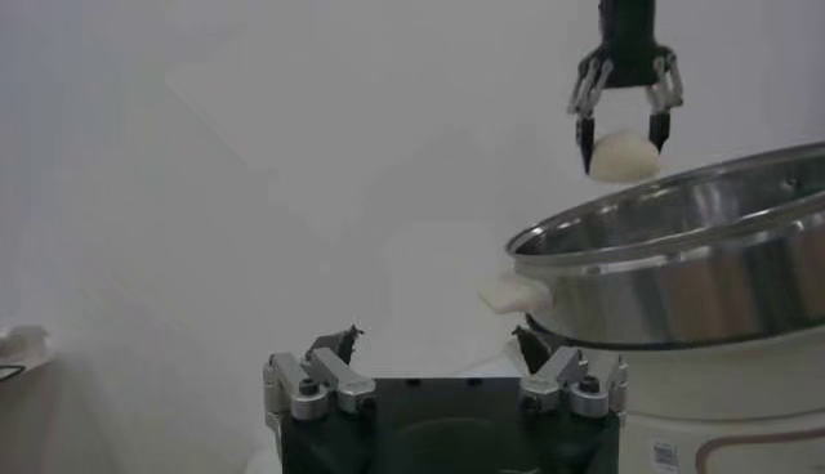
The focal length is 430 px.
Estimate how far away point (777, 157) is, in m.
0.392
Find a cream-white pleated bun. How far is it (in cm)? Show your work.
Location: (625, 153)
Edge pixels: (624, 130), (624, 182)
Size in pixels = 182 − 130 = 52 px
Physical size ≈ 5.1 cm
Depth = focal length × physical size ÷ size in pixels = 430 × 5.1 ÷ 52 = 42.2 cm
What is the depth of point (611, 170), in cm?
41.5
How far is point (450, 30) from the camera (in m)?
0.638
